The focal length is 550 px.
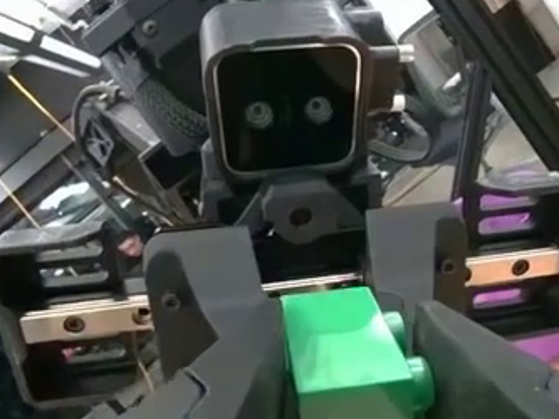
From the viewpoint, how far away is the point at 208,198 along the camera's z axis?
0.18 meters

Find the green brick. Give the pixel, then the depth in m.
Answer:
(344, 386), 0.086 m

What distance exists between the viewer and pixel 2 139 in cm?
465.1

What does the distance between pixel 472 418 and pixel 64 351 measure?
0.14m

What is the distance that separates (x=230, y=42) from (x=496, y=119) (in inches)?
20.03

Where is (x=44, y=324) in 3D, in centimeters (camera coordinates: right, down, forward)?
(-7.1, 3.5, 16.6)

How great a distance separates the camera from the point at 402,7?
4448 mm

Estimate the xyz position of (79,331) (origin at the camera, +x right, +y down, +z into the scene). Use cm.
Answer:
(-6.1, 3.8, 16.9)

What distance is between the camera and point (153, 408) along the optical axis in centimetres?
6.3

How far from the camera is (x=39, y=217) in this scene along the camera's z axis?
470.0 centimetres

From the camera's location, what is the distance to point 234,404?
0.209ft

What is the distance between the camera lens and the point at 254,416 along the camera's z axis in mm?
68

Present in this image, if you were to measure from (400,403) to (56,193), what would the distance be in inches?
196.26

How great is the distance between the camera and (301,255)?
6.90 inches

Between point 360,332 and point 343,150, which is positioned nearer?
point 360,332

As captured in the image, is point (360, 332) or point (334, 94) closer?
point (360, 332)

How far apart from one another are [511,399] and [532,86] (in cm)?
57.0

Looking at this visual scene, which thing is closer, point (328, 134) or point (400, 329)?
point (400, 329)
